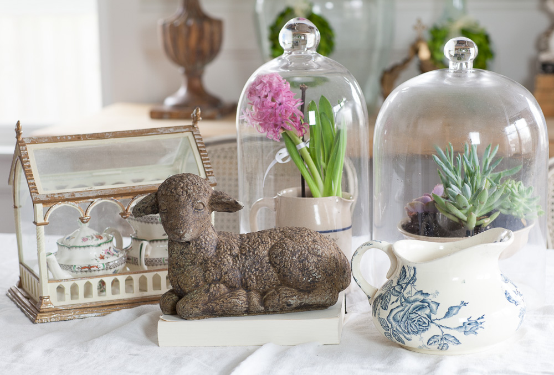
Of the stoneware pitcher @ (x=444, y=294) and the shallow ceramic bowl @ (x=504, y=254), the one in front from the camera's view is the stoneware pitcher.
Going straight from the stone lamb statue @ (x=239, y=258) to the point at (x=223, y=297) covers 5 cm.
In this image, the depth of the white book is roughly 114 cm.
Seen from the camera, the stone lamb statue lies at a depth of 115 cm.
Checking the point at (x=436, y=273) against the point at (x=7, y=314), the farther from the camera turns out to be the point at (x=7, y=314).
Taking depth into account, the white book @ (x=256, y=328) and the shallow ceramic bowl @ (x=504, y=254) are 36 cm apart.
